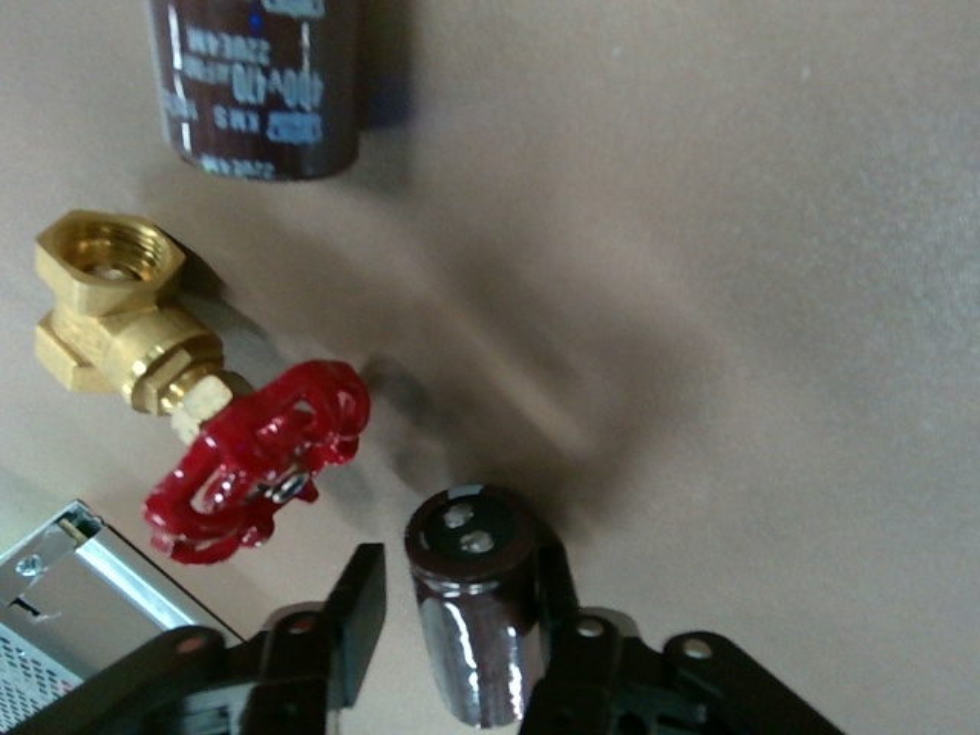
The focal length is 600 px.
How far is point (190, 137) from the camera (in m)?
0.085
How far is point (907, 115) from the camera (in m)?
0.083
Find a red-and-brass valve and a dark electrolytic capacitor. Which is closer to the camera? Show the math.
Red-and-brass valve: at (117, 333), depth ~ 11.9 cm
Dark electrolytic capacitor: at (256, 72), depth ~ 7.9 cm
Depths: 7.9 < 11.9
Closer: dark electrolytic capacitor
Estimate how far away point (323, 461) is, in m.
0.127
